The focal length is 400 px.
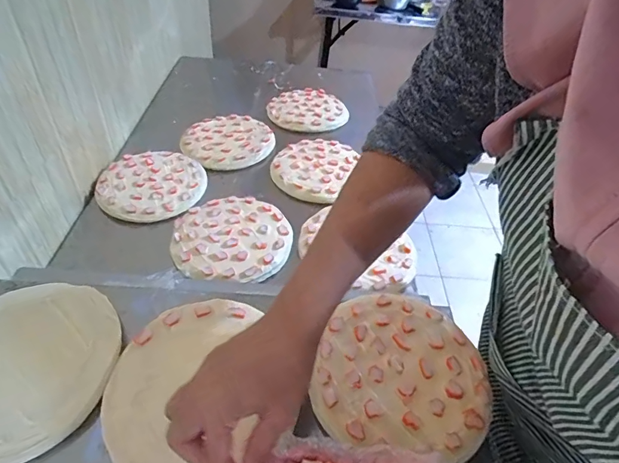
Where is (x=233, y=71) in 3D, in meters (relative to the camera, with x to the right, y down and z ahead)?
(-0.233, -0.487, 1.198)

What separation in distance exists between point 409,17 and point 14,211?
1729mm

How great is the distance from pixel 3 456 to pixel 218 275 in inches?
12.63

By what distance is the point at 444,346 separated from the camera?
0.48 metres

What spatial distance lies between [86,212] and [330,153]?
0.49 m

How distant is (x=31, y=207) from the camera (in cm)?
58.8

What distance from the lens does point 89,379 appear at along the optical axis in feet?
1.39

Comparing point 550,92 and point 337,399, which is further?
point 337,399

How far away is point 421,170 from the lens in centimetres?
36.4

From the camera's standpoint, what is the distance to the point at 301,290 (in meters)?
0.32

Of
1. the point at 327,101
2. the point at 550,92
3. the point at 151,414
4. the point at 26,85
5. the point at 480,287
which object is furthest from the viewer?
the point at 480,287

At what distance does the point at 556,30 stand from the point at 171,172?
2.364 feet

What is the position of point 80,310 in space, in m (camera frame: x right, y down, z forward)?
(-0.270, 0.093, 0.469)

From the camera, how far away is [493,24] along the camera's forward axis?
0.26m

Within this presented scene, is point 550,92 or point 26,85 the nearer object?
point 550,92

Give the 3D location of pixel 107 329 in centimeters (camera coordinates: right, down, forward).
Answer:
(-23.2, 11.2, 45.8)

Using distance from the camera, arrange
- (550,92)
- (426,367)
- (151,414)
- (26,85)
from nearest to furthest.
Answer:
(550,92) < (151,414) < (426,367) < (26,85)

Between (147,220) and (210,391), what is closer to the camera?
(210,391)

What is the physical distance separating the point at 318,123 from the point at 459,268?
3.243ft

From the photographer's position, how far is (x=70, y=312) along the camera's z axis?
0.46m

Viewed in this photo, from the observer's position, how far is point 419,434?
40.9 cm

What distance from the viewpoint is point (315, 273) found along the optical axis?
333mm

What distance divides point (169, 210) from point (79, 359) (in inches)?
13.24
